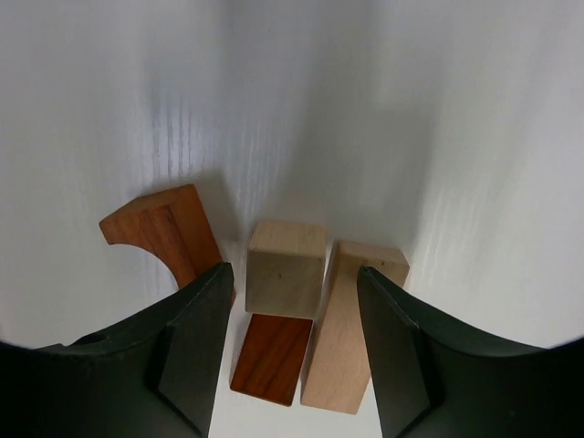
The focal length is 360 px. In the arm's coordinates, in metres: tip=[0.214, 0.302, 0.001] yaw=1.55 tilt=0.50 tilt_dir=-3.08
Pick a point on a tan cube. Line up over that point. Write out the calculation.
Tan cube: pixel (286, 255)
Going straight down, the gripper lands at: (291, 275)
Gap right in the picture ≈ -0.001 m
Gap up in the picture ≈ 0.014 m
Picture right, in the arm's axes = (cos(yaw), sin(yaw)) = (cos(1.55), sin(1.55)) = (0.021, 1.000)
Picture up, in the arm's axes = (-sin(yaw), cos(yaw)) = (-1.000, 0.021)
Move = gap right · picture right + gap up · picture up = -0.001 · (0.021, 1.000) + 0.014 · (-1.000, 0.021) = (-0.014, -0.001) m
New position = tip + move = (0.214, 0.302) + (-0.014, -0.001) = (0.200, 0.301) m
Length of the move = √((-0.014)² + (-0.001)²) = 0.014 m
Lined up already (within 0.02 m)? 0.014 < 0.02, so yes
